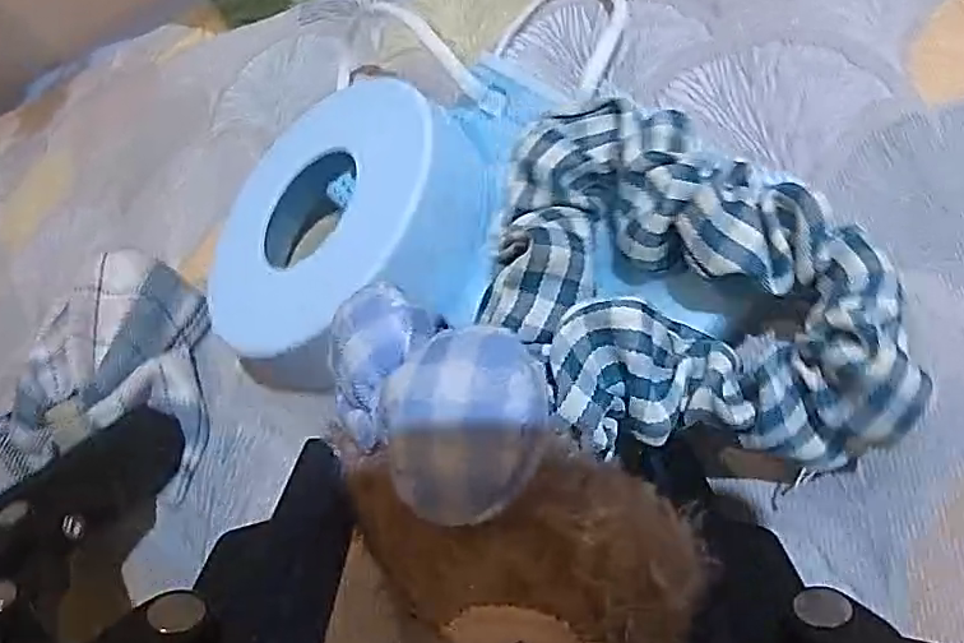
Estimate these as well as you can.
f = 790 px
the patterned cloth at (460, 399) how wide
2.3 cm
